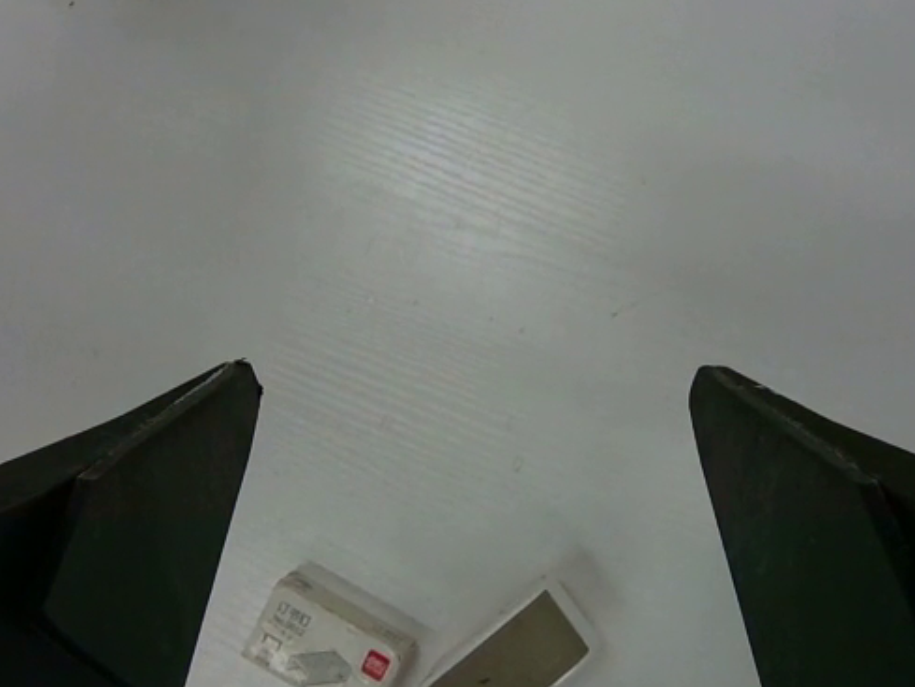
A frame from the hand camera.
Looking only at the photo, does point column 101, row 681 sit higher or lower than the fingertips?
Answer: Lower
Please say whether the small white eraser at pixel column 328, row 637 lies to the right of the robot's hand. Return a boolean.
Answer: False
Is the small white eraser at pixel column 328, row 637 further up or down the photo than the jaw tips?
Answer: Down
